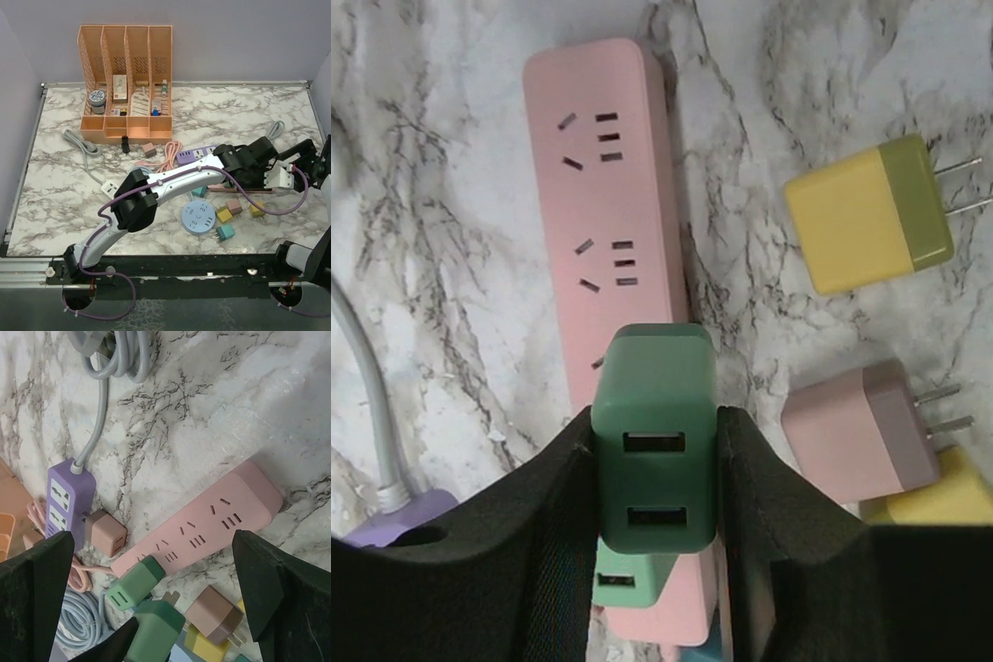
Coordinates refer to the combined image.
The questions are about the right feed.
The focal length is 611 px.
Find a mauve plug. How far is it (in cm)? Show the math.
Position in the image: (857, 447)
Opposite edges: (862, 370), (897, 492)
Span in the image = √((897 - 862)² + (492 - 370)²) = 127 px
True span ≈ 4.4 cm
Distance from the camera = focal length · true span / span in the image = 611 · 4.4 / 127 = 21.2 cm
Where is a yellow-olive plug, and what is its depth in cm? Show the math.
Position in the image: (871, 211)
Opposite edges: (872, 146), (909, 272)
Span in the image = √((909 - 872)² + (272 - 146)²) = 131 px
True span ≈ 4.1 cm
Distance from the camera = focal length · true span / span in the image = 611 · 4.1 / 131 = 19.1 cm
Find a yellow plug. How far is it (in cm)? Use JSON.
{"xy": [951, 495], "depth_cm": 20.7}
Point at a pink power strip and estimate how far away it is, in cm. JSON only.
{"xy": [614, 183], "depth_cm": 20.5}
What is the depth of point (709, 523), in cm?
12.9
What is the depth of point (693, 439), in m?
0.12
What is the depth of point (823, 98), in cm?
20.8
